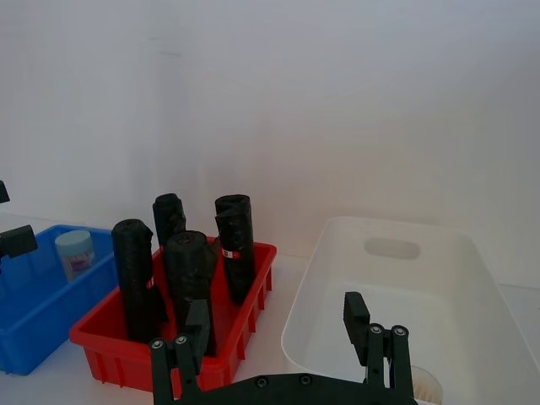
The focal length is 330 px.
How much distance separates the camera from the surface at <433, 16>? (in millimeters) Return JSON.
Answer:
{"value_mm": 432}
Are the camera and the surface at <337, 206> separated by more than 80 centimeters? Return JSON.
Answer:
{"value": false}
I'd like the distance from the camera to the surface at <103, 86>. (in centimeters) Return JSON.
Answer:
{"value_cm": 60.5}
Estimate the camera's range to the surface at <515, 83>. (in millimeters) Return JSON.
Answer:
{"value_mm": 433}
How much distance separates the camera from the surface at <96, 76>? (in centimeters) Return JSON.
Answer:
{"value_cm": 60.1}
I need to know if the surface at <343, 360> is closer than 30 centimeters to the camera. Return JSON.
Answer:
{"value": false}
